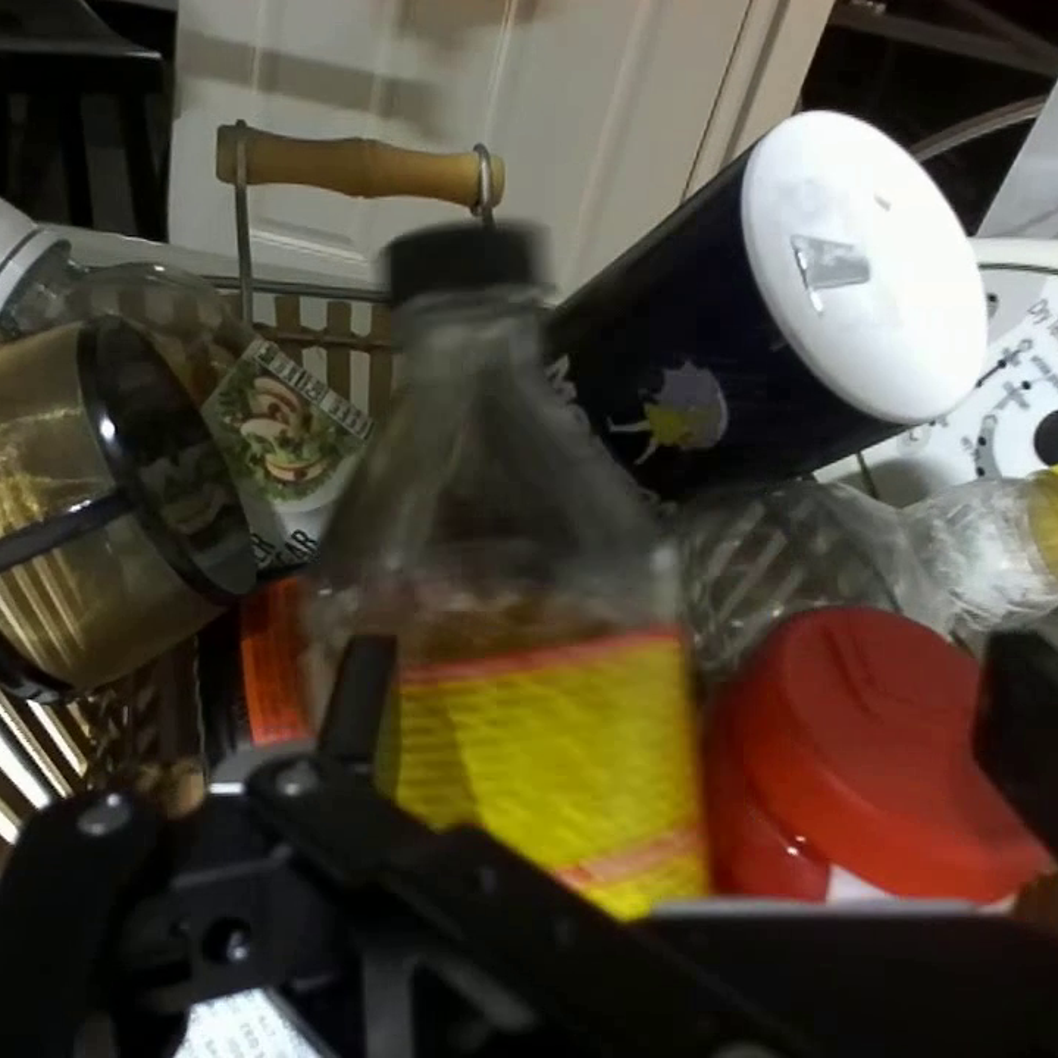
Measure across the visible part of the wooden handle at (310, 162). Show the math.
Actual span ≈ 9.7 cm
Endpoints: (216, 152), (480, 180)
Span in the image = √((480 − 216)² + (180 − 152)²) = 265 px
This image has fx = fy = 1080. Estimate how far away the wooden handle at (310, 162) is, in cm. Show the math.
Depth = focal length × actual span ÷ span in the image = 1080 × 9.7 ÷ 265 = 39.5 cm
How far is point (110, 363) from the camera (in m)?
0.24
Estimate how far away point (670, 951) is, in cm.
8.1
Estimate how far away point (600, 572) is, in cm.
20.1
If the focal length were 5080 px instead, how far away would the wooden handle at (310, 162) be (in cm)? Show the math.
Depth = focal length × actual span ÷ span in the image = 5080 × 9.7 ÷ 265 = 185.9 cm
